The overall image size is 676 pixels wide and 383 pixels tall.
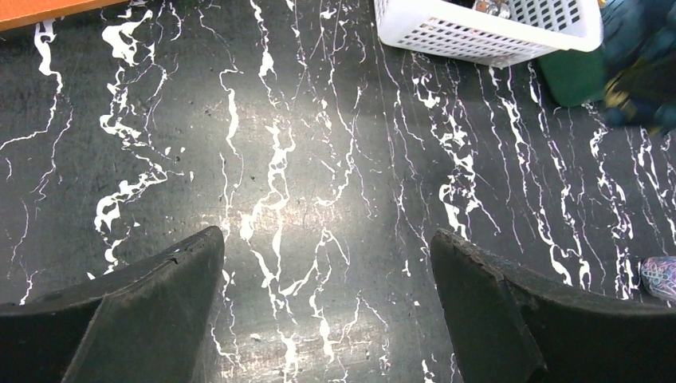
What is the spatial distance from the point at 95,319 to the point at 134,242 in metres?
0.222

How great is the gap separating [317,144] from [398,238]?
4.86 inches

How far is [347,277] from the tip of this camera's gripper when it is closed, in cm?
17.9

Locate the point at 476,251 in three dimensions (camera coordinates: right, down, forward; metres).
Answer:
(0.047, 0.019, 0.112)

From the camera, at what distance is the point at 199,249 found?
4.78 inches

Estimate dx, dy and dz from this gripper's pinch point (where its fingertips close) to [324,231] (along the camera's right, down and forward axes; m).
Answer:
(-0.004, 0.016, 0.171)

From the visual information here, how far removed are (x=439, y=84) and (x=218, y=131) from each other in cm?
26.7

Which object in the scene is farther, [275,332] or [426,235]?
[426,235]

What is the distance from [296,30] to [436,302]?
12.38 inches

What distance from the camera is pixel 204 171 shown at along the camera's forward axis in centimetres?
29.4

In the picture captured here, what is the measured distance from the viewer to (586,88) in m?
0.444

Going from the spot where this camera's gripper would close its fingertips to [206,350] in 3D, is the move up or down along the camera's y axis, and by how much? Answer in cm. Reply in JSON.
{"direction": "down", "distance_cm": 10.2}

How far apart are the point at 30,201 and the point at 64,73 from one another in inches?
4.16

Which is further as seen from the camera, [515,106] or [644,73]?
[515,106]

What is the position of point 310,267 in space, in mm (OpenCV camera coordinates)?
(-19, 65, 308)

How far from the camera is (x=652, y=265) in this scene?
18.21 inches

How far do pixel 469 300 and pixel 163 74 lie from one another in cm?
30.4

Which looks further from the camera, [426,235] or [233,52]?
[426,235]

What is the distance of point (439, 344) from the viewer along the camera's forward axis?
0.337 metres

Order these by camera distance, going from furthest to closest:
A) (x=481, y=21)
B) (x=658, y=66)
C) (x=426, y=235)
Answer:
(x=426, y=235) > (x=481, y=21) > (x=658, y=66)

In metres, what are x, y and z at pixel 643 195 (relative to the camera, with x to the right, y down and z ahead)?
(0.471, 0.001, 0.514)

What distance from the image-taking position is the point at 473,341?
0.343 ft

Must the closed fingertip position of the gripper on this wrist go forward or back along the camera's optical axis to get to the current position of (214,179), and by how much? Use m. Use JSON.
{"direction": "forward", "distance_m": 0.146}

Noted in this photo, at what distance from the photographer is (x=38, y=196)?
0.248m

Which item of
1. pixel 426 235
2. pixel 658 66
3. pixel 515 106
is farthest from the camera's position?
pixel 515 106

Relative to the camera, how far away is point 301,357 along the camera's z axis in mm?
288

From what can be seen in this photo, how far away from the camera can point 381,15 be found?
375 millimetres
